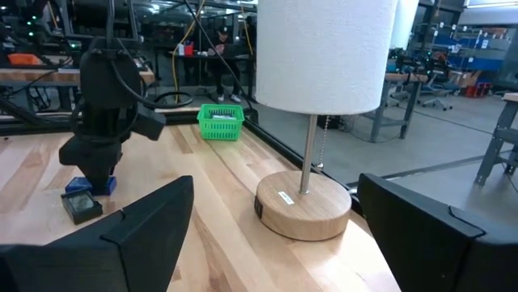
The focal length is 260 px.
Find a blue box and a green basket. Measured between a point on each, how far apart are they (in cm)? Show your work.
Blue box: pixel (79, 183), depth ≈ 40.0 cm
Green basket: pixel (220, 129), depth ≈ 64.2 cm
Difference across the image ≈ 20.8 cm
Depth difference = 64.2 - 40.0 = 24.2 cm
Straight-line distance = √(difference across the image² + depth difference²) = √(20.8² + 24.2²) = 31.9 cm
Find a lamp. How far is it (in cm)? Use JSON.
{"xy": [324, 37], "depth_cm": 25.0}
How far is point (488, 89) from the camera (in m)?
5.22
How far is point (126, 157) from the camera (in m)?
0.53
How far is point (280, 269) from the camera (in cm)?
29.7
